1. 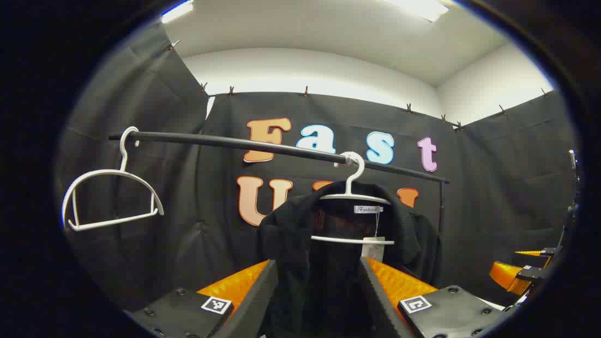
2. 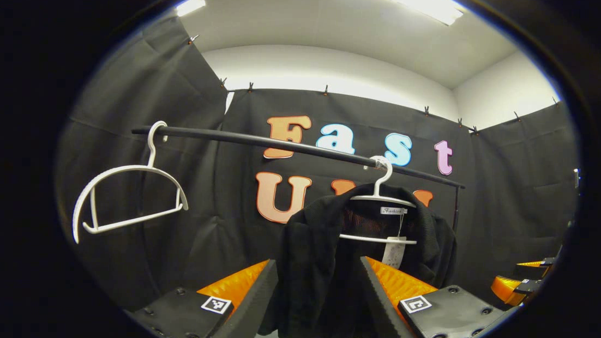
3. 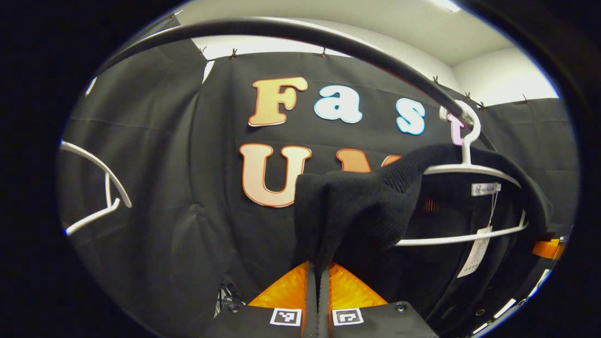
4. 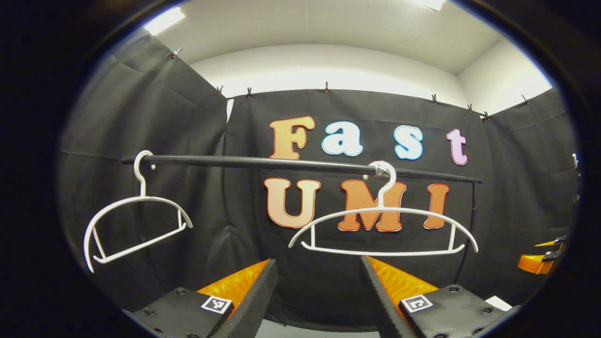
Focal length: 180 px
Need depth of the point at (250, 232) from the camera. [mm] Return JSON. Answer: {"estimate_mm": 962}
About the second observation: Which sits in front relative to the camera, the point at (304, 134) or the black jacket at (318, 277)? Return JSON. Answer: {"estimate": "black jacket at (318, 277)"}
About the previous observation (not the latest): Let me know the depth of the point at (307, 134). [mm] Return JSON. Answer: {"estimate_mm": 763}
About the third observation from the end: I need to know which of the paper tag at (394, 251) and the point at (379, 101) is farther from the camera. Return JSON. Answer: {"estimate": "point at (379, 101)"}
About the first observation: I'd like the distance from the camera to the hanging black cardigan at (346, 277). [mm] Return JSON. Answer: {"estimate_mm": 274}
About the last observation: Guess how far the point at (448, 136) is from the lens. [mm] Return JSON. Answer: {"estimate_mm": 765}
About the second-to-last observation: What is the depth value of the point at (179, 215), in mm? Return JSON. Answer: {"estimate_mm": 612}
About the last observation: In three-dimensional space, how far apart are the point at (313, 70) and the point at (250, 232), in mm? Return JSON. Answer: {"estimate_mm": 1417}
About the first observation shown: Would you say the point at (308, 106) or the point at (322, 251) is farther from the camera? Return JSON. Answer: {"estimate": "point at (308, 106)"}
